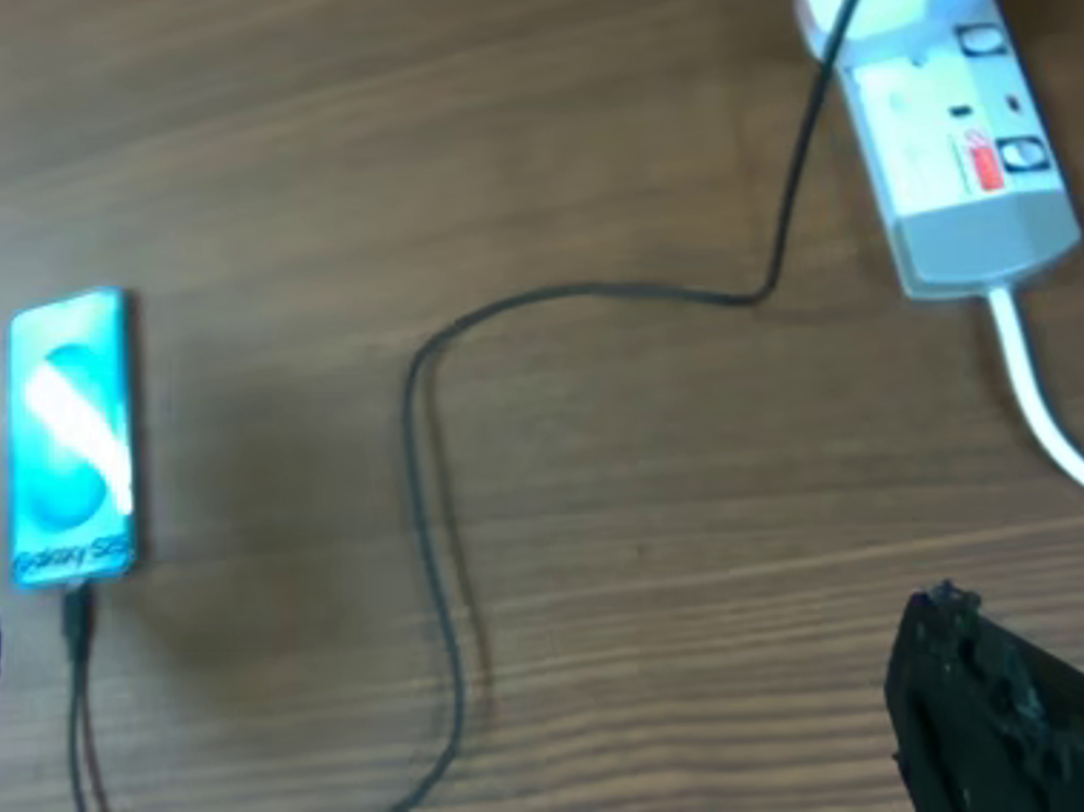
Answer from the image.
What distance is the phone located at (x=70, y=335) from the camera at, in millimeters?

485

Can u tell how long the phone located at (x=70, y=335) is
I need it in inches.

5.6

